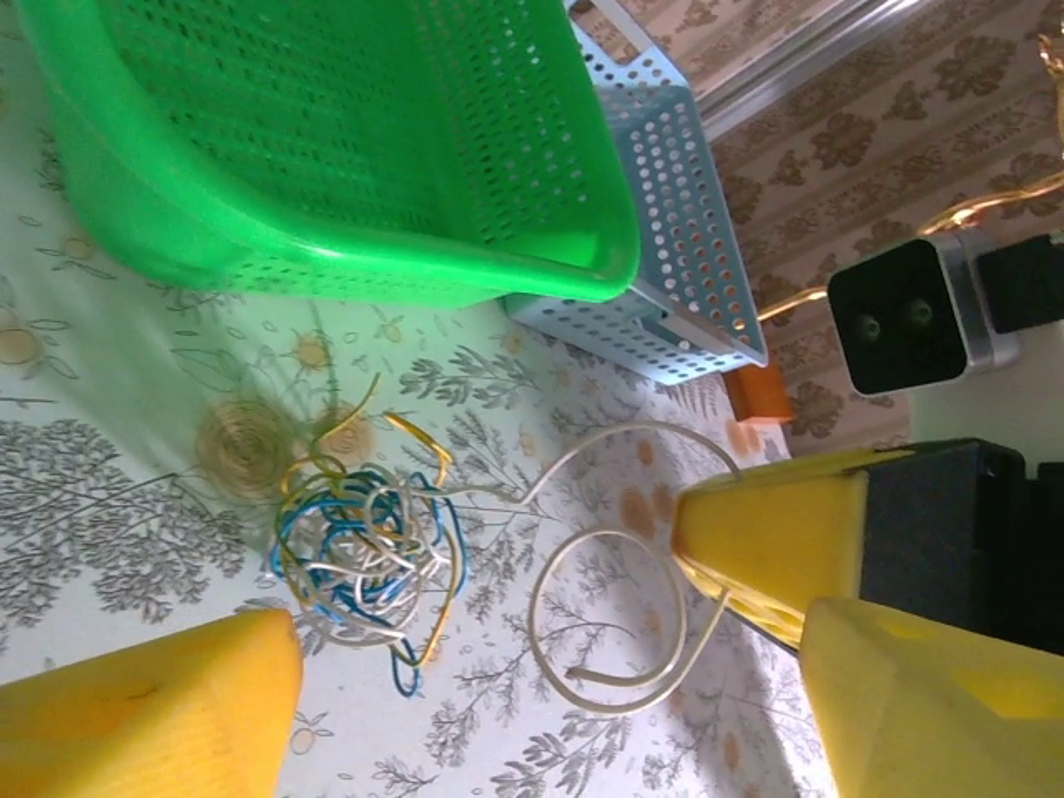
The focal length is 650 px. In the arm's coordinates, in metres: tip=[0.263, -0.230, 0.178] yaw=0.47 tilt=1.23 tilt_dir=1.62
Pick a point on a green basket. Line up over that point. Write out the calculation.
Green basket: pixel (368, 150)
Where the gripper would land: (127, 733)
Gap right in the image ~ 0.024 m
Gap up in the image ~ 0.276 m
Image right, in the arm's axes = (cos(yaw), sin(yaw)) = (cos(0.47), sin(0.47)) = (0.892, 0.453)
Image up, in the arm's axes = (-sin(yaw), cos(yaw)) = (-0.453, 0.892)
Move = gap right * image right + gap up * image up = 0.024 * (0.892, 0.453) + 0.276 * (-0.453, 0.892) = (-0.104, 0.257) m
Target = tip + move = (0.263, -0.230) + (-0.104, 0.257) = (0.159, 0.027) m
Length of the move = sqrt((-0.104)**2 + 0.257**2) = 0.277 m
Lined up to begin with (within 0.02 m)? 0.277 >= 0.02, so no
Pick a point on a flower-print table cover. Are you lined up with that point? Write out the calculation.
Flower-print table cover: pixel (142, 386)
Where the gripper would land: (127, 733)
Gap right in the image ~ -0.031 m, after correcting for the viewing angle (in raw pixels, the point is right of the landing spot)
Gap up in the image ~ 0.103 m
Image right, in the arm's axes = (cos(yaw), sin(yaw)) = (cos(0.47), sin(0.47)) = (0.892, 0.453)
Image up, in the arm's axes = (-sin(yaw), cos(yaw)) = (-0.453, 0.892)
Move = gap right * image right + gap up * image up = -0.031 * (0.892, 0.453) + 0.103 * (-0.453, 0.892) = (-0.074, 0.078) m
Target = tip + move = (0.263, -0.230) + (-0.074, 0.078) = (0.189, -0.152) m
Length of the move = sqrt((-0.074)**2 + 0.078**2) = 0.108 m
Lined up (within 0.02 m)? 0.108 >= 0.02, so no
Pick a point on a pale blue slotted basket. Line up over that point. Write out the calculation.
Pale blue slotted basket: pixel (685, 325)
Where the gripper would land: (127, 733)
Gap right in the image ~ 0.211 m
Gap up in the image ~ 0.230 m
Image right, in the arm's axes = (cos(yaw), sin(yaw)) = (cos(0.47), sin(0.47)) = (0.892, 0.453)
Image up, in the arm's axes = (-sin(yaw), cos(yaw)) = (-0.453, 0.892)
Move = gap right * image right + gap up * image up = 0.211 * (0.892, 0.453) + 0.230 * (-0.453, 0.892) = (0.084, 0.301) m
Target = tip + move = (0.263, -0.230) + (0.084, 0.301) = (0.347, 0.071) m
Length of the move = sqrt(0.084**2 + 0.301**2) = 0.313 m
Lined up to begin with (within 0.02 m)? 0.313 >= 0.02, so no
